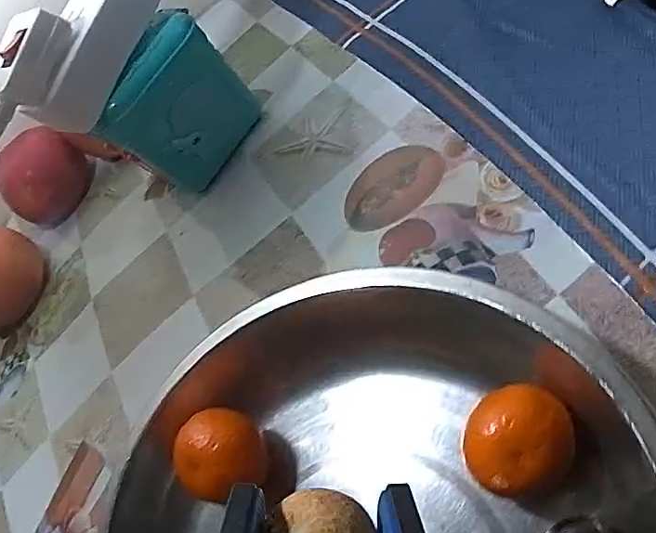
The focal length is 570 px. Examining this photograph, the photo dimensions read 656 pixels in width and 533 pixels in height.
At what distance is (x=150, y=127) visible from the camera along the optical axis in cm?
29.3

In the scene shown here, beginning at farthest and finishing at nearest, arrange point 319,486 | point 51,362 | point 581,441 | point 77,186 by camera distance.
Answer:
point 77,186 → point 51,362 → point 319,486 → point 581,441

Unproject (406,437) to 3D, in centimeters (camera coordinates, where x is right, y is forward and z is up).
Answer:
(3.1, 21.1, -6.6)

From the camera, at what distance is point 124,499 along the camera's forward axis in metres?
0.23

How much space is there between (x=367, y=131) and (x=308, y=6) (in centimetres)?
14.9

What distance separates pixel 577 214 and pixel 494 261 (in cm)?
4.0

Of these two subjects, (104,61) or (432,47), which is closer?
(104,61)

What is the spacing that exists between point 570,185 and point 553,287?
4.8cm

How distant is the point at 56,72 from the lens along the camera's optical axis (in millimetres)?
250

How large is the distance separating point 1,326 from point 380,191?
0.33 meters

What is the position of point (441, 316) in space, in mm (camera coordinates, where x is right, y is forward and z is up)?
(41, 201, -17)

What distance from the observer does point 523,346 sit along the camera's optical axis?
18.1 cm

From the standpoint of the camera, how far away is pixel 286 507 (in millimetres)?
112

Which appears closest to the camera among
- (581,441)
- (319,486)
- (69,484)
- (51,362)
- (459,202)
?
(581,441)

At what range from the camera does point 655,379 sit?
174 millimetres

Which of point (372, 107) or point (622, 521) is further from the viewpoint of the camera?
point (372, 107)

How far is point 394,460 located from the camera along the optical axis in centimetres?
21.0

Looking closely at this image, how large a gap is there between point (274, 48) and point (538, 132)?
0.675ft

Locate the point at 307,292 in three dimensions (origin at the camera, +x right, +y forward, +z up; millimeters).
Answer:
(-8, 223, -10)

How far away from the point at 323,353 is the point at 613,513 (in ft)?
0.43

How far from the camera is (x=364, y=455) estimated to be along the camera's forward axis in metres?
0.22

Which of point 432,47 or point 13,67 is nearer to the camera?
point 13,67

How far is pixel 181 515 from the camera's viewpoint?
0.772 ft
